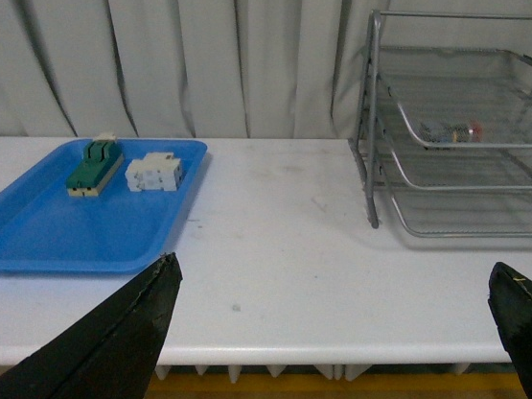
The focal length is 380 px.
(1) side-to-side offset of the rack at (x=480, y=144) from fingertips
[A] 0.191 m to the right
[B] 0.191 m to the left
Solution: A
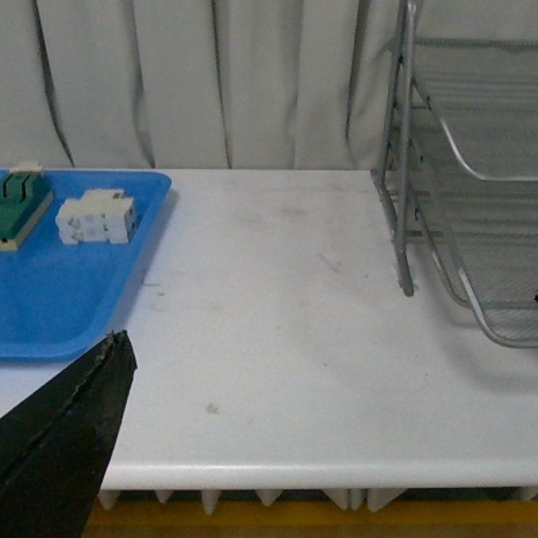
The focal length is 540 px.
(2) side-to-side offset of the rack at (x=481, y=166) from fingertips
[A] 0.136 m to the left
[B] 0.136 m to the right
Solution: B
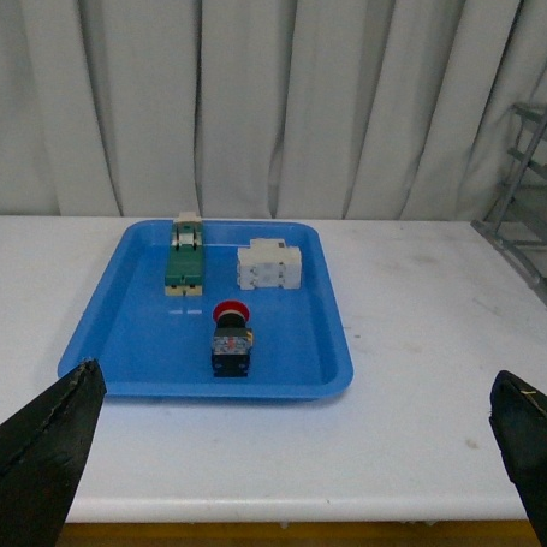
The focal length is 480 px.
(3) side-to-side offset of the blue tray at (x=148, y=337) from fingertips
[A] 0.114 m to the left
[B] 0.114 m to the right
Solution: A
